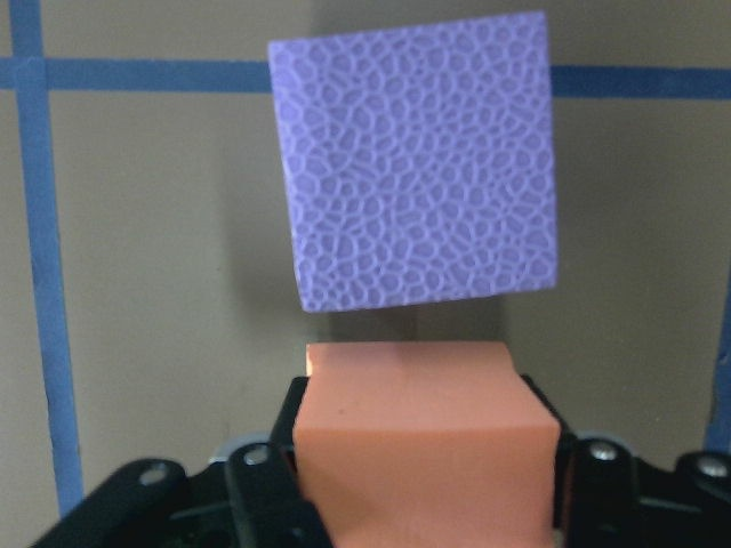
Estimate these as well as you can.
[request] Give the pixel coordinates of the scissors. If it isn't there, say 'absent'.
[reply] absent
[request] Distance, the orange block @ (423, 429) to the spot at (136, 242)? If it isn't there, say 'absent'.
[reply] 4.8 inches
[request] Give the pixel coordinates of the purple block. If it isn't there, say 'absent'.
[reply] (417, 159)
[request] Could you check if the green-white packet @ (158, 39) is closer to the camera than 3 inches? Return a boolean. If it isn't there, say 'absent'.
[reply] absent
